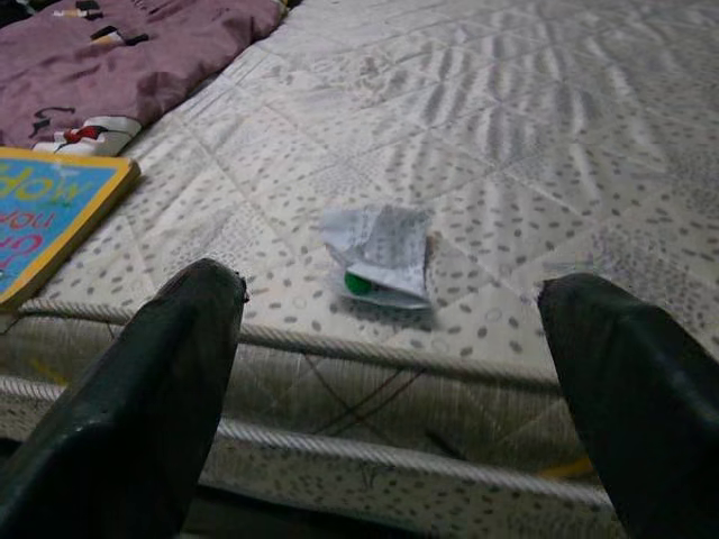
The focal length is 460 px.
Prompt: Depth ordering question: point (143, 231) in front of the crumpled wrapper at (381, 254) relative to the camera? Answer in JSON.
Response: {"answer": false}

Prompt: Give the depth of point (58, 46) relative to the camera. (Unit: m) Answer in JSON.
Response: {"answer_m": 0.828}

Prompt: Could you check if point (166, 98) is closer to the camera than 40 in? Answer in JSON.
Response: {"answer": true}

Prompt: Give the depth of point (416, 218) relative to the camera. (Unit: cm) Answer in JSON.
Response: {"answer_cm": 32.3}

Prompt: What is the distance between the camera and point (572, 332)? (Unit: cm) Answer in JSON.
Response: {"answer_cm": 8.9}

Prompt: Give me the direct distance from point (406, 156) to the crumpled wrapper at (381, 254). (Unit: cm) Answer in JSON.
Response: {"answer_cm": 16.0}

